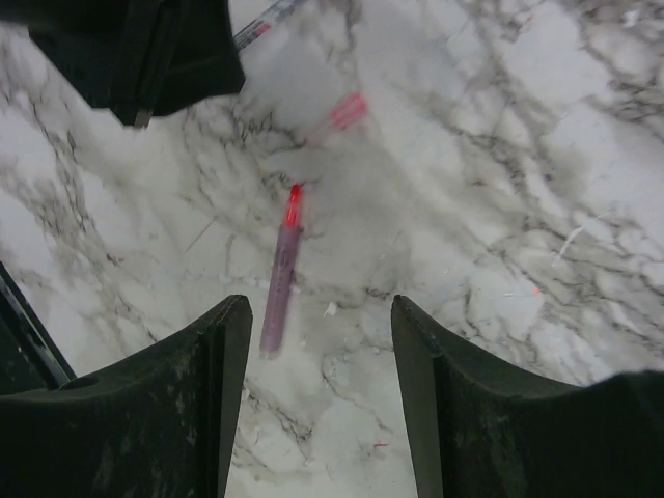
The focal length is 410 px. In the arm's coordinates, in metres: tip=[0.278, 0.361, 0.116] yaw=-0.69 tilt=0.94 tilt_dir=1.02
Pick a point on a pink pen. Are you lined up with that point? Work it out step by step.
Pink pen: pixel (288, 232)
Spot straight below the gripper: (356, 293)
Gap right in the image ~ -0.039 m
Gap up in the image ~ 0.036 m
Image right, in the arm's axes = (cos(yaw), sin(yaw)) = (cos(-0.69), sin(-0.69)) = (0.771, -0.637)
Image up, in the arm's axes = (-sin(yaw), cos(yaw)) = (0.637, 0.771)
Move = gap right * image right + gap up * image up = -0.039 * (0.771, -0.637) + 0.036 * (0.637, 0.771) = (-0.007, 0.053) m
Target = tip + move = (0.278, 0.361) + (-0.007, 0.053) = (0.271, 0.414) m
Distance to move = sqrt((-0.007)**2 + 0.053**2) = 0.053 m
Lined up (within 0.02 m)? 0.053 >= 0.02, so no
